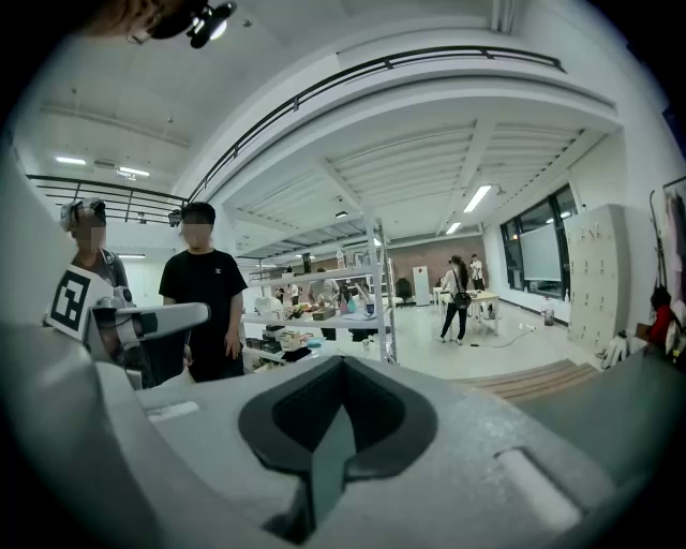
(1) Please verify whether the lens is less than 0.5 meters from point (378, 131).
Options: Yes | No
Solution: No
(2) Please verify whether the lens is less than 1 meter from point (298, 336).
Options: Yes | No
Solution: No
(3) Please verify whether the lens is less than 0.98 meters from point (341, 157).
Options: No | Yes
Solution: No
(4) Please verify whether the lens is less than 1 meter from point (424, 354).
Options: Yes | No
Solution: No
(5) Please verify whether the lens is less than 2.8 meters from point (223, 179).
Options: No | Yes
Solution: Yes
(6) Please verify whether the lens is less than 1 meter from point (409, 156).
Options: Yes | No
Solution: No
